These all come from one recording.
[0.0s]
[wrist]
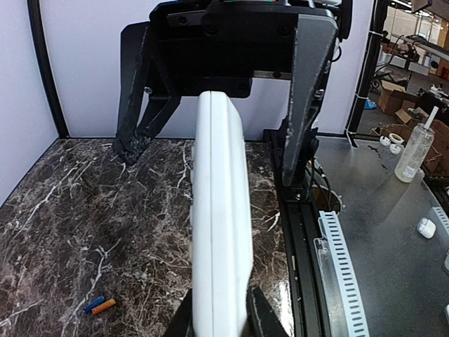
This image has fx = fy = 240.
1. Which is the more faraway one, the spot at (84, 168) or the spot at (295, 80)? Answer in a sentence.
The spot at (84, 168) is the farther one.
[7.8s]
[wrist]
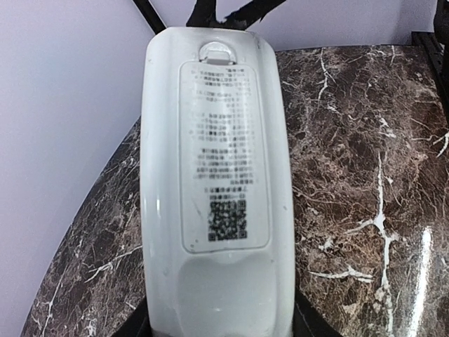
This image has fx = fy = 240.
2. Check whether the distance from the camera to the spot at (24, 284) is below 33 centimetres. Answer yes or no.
no
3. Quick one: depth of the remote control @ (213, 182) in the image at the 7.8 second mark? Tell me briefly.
6.7 centimetres or so.
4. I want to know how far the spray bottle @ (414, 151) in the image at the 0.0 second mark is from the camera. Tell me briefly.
Roughly 49.7 centimetres from the viewpoint.
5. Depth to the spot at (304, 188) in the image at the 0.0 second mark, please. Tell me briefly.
Estimated at 52.3 centimetres.
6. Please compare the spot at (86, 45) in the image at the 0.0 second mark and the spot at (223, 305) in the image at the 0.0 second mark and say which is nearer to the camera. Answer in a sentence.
The spot at (223, 305) in the image at the 0.0 second mark is nearer.
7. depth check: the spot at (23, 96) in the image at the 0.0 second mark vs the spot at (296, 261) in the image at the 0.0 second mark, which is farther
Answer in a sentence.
The spot at (23, 96) in the image at the 0.0 second mark is further.
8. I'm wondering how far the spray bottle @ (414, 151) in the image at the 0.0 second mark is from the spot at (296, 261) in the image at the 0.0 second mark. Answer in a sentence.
My estimate is 45.2 centimetres.
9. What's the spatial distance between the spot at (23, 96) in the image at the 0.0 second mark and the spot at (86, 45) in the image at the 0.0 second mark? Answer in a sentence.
They're about 25.1 centimetres apart.
